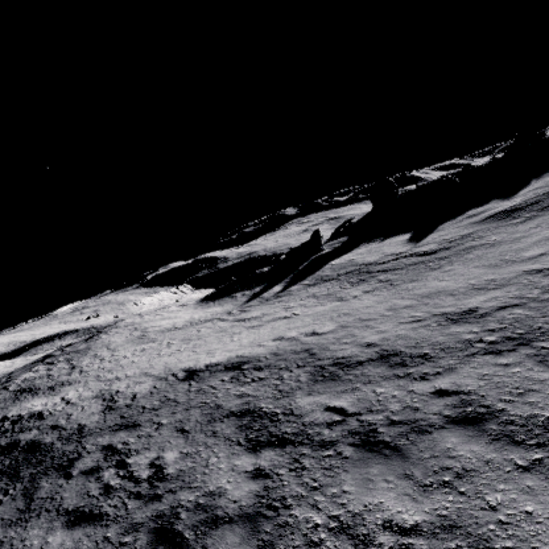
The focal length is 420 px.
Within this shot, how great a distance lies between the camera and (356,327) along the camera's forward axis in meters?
14.9

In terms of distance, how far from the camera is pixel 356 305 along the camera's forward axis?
18.3 meters

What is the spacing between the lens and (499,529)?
16.2 feet

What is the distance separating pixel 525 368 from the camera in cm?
821

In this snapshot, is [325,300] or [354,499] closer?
[354,499]

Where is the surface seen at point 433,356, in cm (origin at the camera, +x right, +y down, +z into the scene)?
(396, 210, 1030)

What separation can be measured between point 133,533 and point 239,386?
5.79m

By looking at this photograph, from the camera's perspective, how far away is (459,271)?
1776 cm

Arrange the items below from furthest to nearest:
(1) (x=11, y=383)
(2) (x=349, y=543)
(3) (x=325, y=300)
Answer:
(1) (x=11, y=383), (3) (x=325, y=300), (2) (x=349, y=543)

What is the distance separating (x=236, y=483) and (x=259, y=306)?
18.7m

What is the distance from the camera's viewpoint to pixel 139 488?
9002mm

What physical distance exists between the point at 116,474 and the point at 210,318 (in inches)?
695

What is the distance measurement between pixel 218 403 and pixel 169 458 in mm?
2527

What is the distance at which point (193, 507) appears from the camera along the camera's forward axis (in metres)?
7.69

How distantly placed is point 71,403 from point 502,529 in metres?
16.6

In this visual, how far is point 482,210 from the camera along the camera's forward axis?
31031 millimetres

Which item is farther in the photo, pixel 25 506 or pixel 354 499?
pixel 25 506

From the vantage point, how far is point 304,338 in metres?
15.8

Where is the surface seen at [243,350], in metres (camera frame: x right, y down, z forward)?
(-1.25, 3.16, 16.88)

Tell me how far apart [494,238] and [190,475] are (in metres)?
18.9

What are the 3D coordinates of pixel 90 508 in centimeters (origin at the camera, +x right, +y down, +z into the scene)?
(-405, 519, 887)

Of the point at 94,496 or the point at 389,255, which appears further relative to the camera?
the point at 389,255

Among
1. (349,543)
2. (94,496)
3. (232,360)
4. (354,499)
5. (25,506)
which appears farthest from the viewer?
(232,360)
